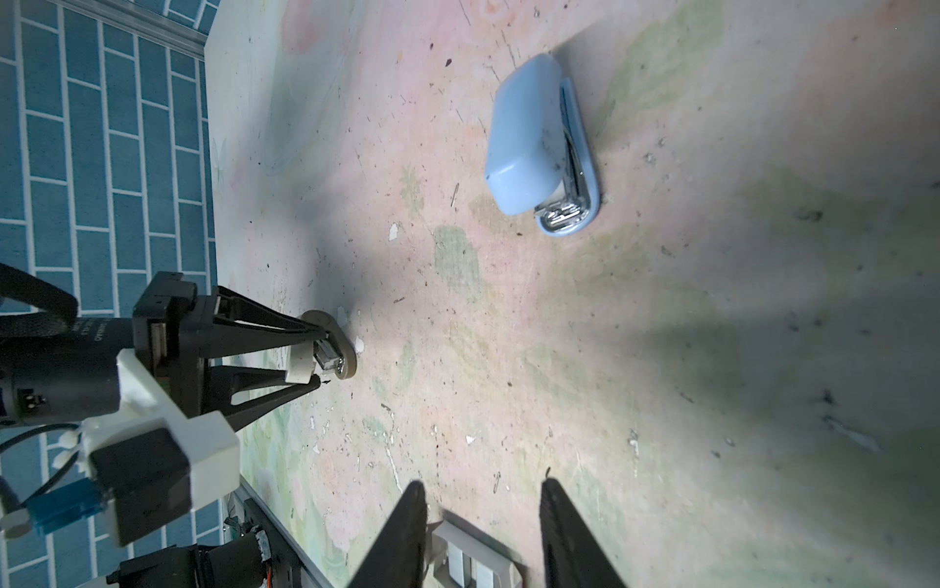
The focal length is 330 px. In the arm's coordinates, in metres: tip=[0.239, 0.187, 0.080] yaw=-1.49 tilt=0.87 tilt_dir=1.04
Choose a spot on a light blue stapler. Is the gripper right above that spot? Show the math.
Light blue stapler: at (534, 137)
Where the gripper would land: (583, 430)
Gap right in the picture ≈ 0.005 m, after correcting for the viewing angle (in raw pixels, the point is left of the landing spot)
Gap up in the picture ≈ 0.101 m
Picture right, in the arm's axes = (cos(yaw), sin(yaw)) = (cos(-1.49), sin(-1.49)) = (0.081, -0.997)
Picture up, in the arm's axes = (-sin(yaw), cos(yaw)) = (0.997, 0.081)
Move = gap right × picture right + gap up × picture up = 0.005 × (0.081, -0.997) + 0.101 × (0.997, 0.081) = (0.101, 0.003) m
Goal = tip + move = (0.239, 0.187) + (0.101, 0.003) = (0.340, 0.190) m
Length of the move = √(0.101² + 0.003²) = 0.101 m
Lined up (within 0.02 m)? 0.101 ≥ 0.02, so no
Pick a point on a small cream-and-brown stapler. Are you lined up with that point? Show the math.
Small cream-and-brown stapler: at (300, 364)
Where the gripper would land: (583, 430)
Gap right in the picture ≈ -0.193 m
Gap up in the picture ≈ 0.010 m
Picture right, in the arm's axes = (cos(yaw), sin(yaw)) = (cos(-1.49), sin(-1.49)) = (0.081, -0.997)
Picture up, in the arm's axes = (-sin(yaw), cos(yaw)) = (0.997, 0.081)
Move = gap right × picture right + gap up × picture up = -0.193 × (0.081, -0.997) + 0.010 × (0.997, 0.081) = (-0.006, 0.193) m
Goal = tip + move = (0.239, 0.187) + (-0.006, 0.193) = (0.233, 0.380) m
Length of the move = √((-0.006)² + 0.193²) = 0.193 m
Lined up (within 0.02 m)? 0.193 ≥ 0.02, so no
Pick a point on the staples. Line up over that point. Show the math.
Staples: at (473, 560)
Where the gripper would land: (583, 430)
Gap right in the picture ≈ -0.061 m
Gap up in the picture ≈ -0.080 m
Picture right, in the arm's axes = (cos(yaw), sin(yaw)) = (cos(-1.49), sin(-1.49)) = (0.081, -0.997)
Picture up, in the arm's axes = (-sin(yaw), cos(yaw)) = (0.997, 0.081)
Move = gap right × picture right + gap up × picture up = -0.061 × (0.081, -0.997) + (-0.080) × (0.997, 0.081) = (-0.085, 0.054) m
Goal = tip + move = (0.239, 0.187) + (-0.085, 0.054) = (0.154, 0.241) m
Length of the move = √((-0.085)² + 0.054²) = 0.101 m
Lined up already (within 0.02 m)? 0.101 ≥ 0.02, so no
